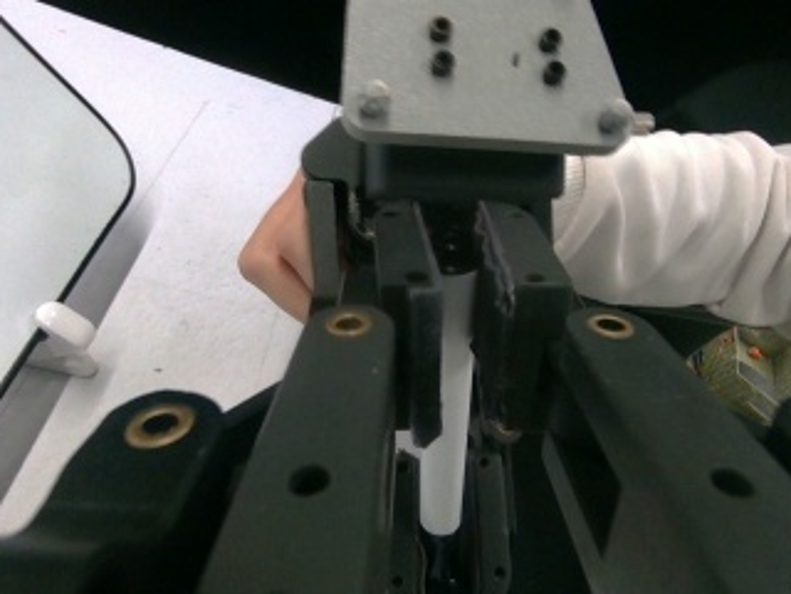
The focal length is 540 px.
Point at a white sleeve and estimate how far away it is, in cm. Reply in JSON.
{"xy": [752, 228], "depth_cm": 31.5}
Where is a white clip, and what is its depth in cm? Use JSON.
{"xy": [60, 352], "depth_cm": 21.5}
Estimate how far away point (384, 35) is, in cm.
9.8
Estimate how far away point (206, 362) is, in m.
0.260
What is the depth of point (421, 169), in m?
0.105
